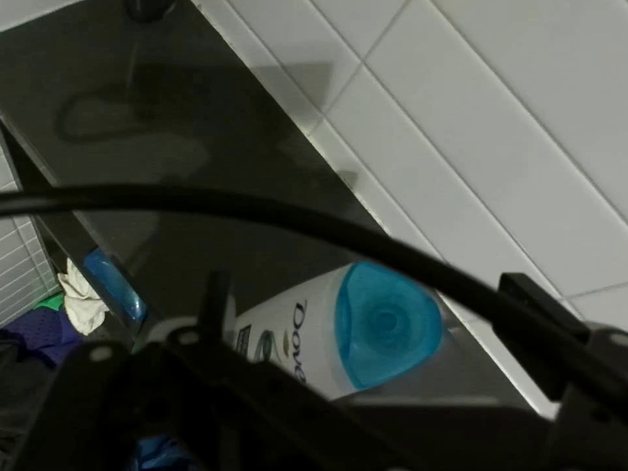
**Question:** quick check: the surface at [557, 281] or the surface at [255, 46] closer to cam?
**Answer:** surface at [557, 281]

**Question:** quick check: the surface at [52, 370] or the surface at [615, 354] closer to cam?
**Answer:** surface at [615, 354]

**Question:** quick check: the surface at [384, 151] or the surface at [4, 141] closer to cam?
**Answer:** surface at [384, 151]

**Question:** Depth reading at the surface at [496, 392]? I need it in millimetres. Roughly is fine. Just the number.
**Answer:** 447

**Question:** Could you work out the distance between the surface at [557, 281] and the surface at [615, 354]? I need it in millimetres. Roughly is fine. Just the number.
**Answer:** 268

